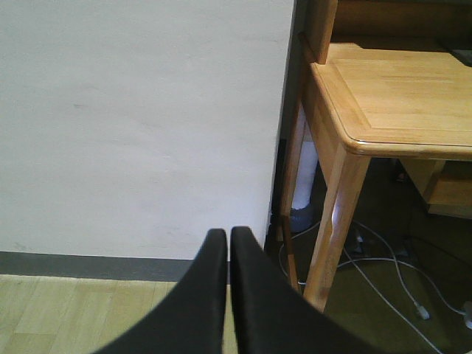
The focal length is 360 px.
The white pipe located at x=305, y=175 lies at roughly 125.0 cm from the camera.
